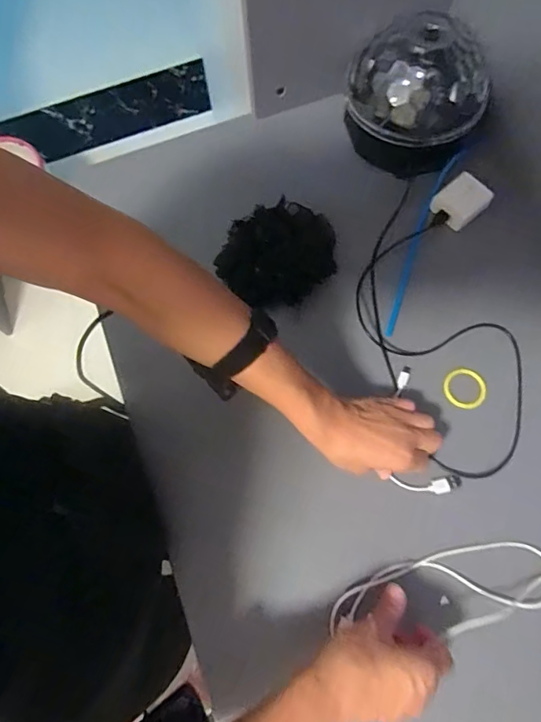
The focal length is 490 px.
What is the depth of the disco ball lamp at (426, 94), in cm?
56.2
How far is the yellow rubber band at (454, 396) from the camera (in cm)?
52.3
